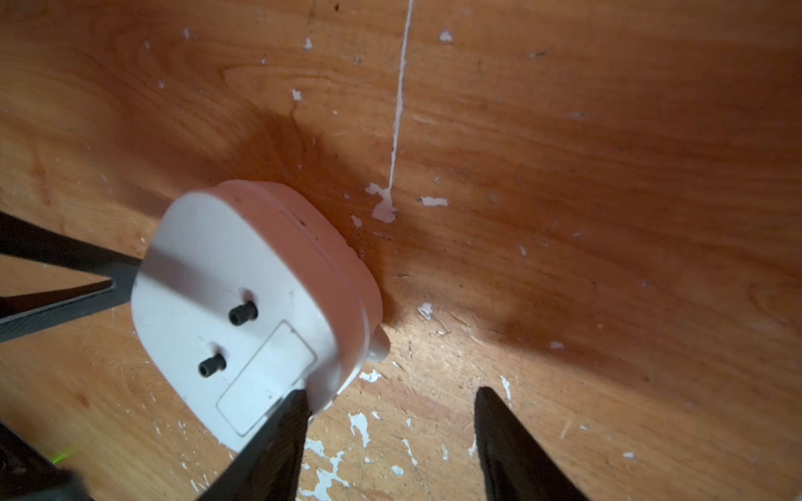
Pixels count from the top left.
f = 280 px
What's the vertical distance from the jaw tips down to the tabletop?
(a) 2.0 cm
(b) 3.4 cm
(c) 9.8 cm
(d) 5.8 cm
(b) 3.4 cm
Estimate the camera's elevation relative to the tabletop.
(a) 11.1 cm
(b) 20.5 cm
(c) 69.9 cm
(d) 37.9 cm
(a) 11.1 cm
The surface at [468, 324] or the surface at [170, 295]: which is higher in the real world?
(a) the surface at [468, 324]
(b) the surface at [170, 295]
(b) the surface at [170, 295]
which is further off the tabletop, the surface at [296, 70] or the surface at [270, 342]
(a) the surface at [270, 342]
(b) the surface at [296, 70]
(a) the surface at [270, 342]
